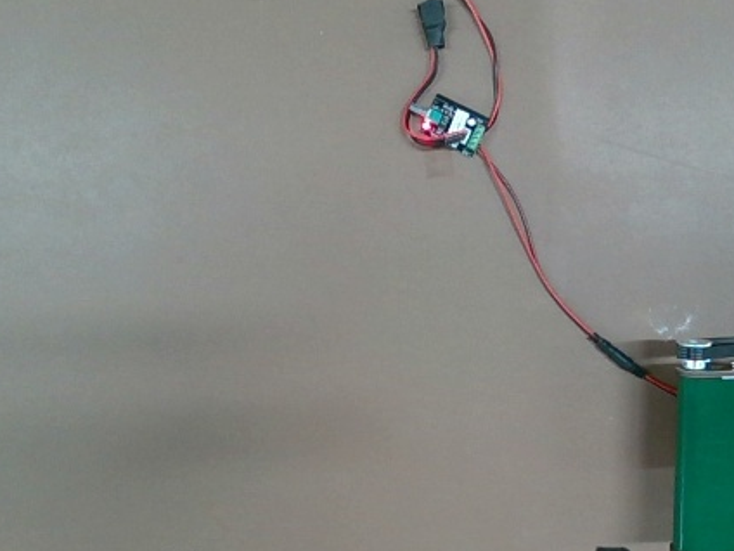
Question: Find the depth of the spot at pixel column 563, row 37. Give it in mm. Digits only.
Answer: 553

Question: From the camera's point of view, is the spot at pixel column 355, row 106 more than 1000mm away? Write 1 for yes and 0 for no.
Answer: 0

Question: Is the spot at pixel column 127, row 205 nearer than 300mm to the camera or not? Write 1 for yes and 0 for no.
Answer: 0

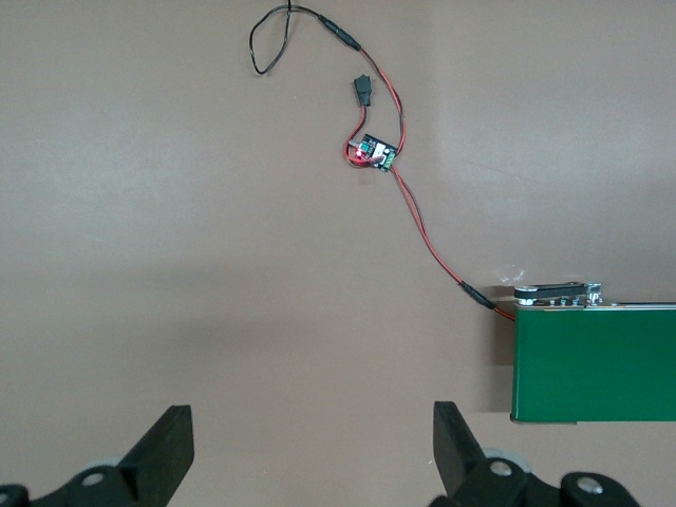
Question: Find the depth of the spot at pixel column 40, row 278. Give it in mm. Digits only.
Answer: 595

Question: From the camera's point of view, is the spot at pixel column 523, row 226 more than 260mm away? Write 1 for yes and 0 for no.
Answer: 1

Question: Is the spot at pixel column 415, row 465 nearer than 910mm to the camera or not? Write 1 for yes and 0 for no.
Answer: 1

